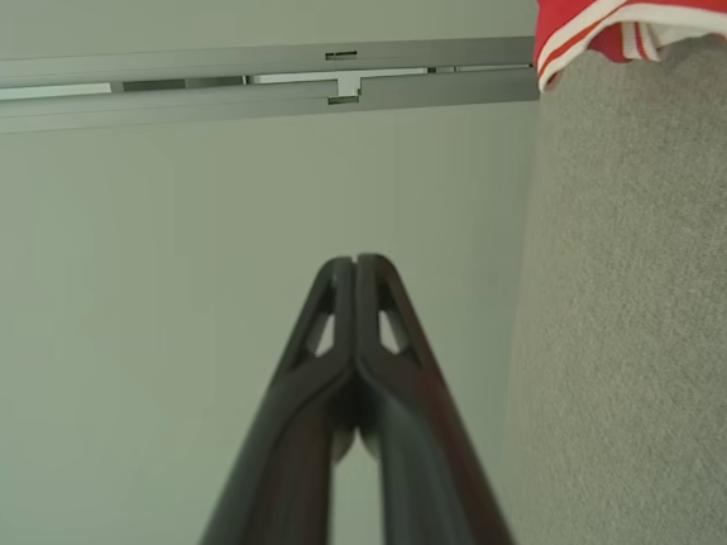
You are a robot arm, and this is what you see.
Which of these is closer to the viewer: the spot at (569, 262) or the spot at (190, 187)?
The spot at (569, 262).
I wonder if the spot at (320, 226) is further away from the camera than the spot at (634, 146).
Yes.
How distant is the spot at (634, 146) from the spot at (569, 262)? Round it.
Roughly 8 cm.
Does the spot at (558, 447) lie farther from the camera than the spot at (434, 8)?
No.
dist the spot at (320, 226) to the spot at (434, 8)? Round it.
Roughly 24 cm.
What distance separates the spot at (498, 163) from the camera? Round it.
Roughly 62 cm.
